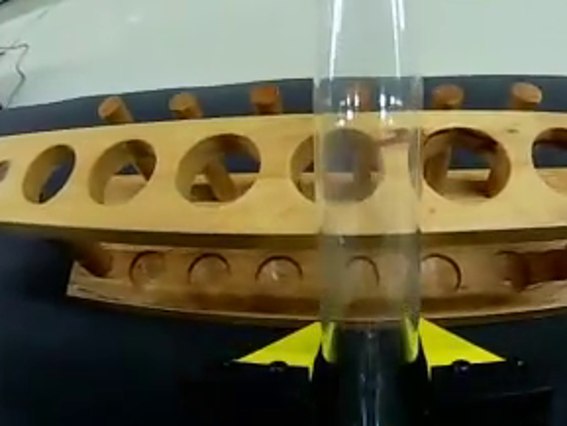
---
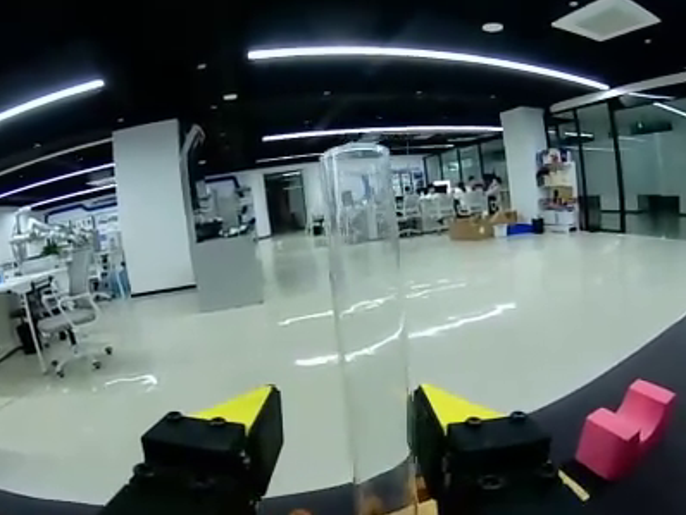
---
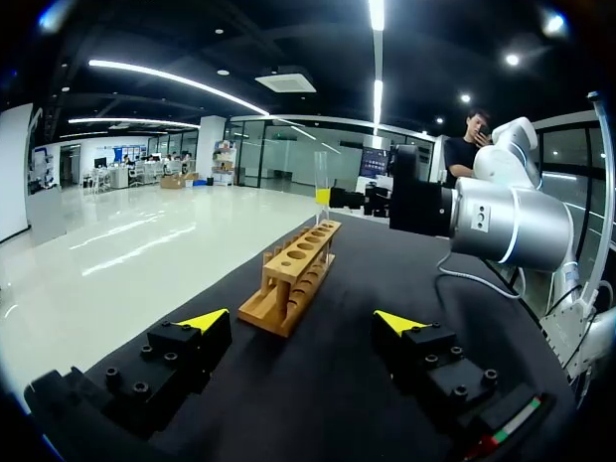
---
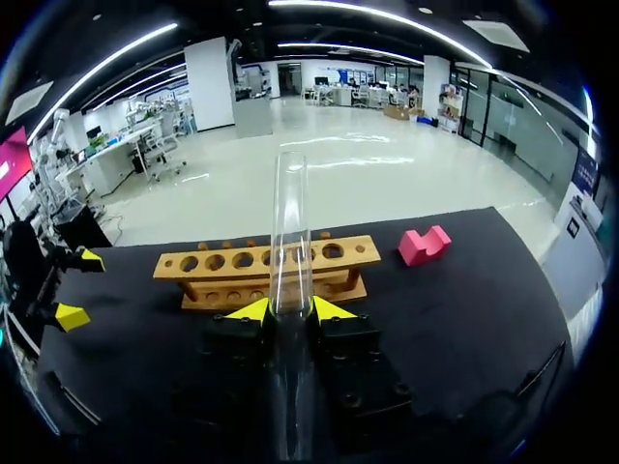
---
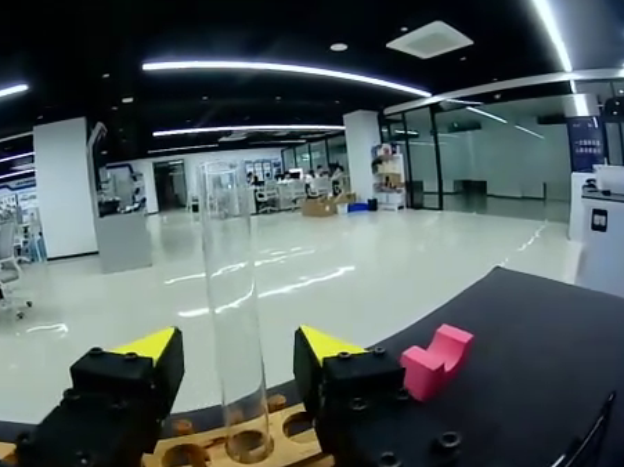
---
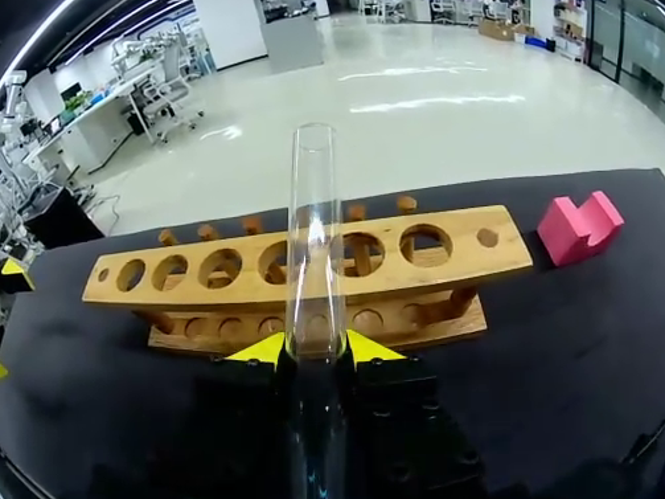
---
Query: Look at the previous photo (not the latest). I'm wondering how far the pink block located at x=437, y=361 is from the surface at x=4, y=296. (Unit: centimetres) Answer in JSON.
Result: {"answer_cm": 329.6}
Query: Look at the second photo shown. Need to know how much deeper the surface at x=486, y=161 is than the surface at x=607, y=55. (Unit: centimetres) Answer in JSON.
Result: {"answer_cm": 240.9}
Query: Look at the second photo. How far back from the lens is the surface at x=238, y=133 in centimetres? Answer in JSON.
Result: {"answer_cm": 536.5}
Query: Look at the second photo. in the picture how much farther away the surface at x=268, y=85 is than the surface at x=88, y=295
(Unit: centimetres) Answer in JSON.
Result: {"answer_cm": 246.7}
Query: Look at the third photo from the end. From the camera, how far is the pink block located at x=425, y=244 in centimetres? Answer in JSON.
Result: {"answer_cm": 25.8}
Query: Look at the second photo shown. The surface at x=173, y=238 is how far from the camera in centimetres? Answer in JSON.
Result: {"answer_cm": 454.9}
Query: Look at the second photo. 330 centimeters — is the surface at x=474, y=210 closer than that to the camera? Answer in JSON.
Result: {"answer": false}
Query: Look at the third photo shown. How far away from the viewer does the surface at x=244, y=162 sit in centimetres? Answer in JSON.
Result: {"answer_cm": 614.3}
